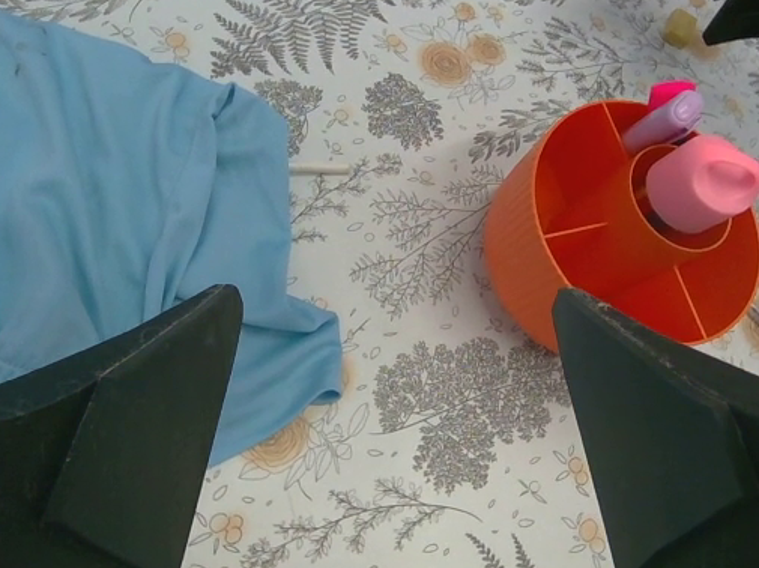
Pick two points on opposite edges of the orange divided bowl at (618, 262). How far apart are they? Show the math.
Real span ≈ 13.5 cm
Edge pixels: (524, 158), (707, 338)
Span in the image = sqrt((707 - 524)^2 + (338 - 158)^2) = 257 px
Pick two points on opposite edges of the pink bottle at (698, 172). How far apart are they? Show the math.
Real span ≈ 4.0 cm
Edge pixels: (683, 143), (723, 219)
Span in the image = sqrt((723 - 683)^2 + (219 - 143)^2) = 86 px
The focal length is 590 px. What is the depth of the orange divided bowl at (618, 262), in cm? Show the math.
Depth = focal length * real span / span in the image = 590 * 13.5 / 257 = 31.0 cm
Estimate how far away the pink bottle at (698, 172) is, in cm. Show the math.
Depth = focal length * real span / span in the image = 590 * 4.0 / 86 = 27.4 cm
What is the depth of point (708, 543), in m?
0.076
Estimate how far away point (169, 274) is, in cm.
32.3
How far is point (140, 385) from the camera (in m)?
0.094
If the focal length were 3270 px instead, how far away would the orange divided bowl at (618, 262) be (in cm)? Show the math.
Depth = focal length * real span / span in the image = 3270 * 13.5 / 257 = 171.8 cm
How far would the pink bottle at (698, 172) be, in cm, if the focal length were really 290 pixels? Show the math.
Depth = focal length * real span / span in the image = 290 * 4.0 / 86 = 13.5 cm
